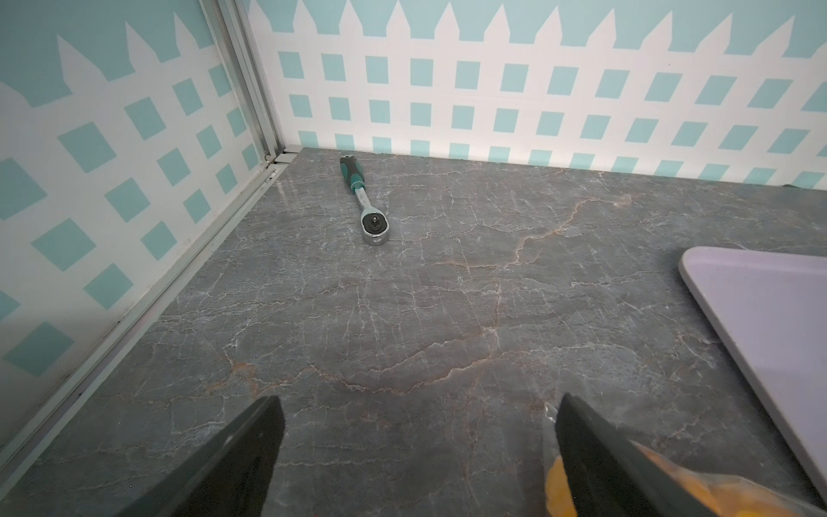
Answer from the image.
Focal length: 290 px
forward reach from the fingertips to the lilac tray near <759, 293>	5.5 in.
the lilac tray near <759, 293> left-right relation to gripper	Right.
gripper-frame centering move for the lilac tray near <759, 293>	11.4 in to the right / 2.1 in down.
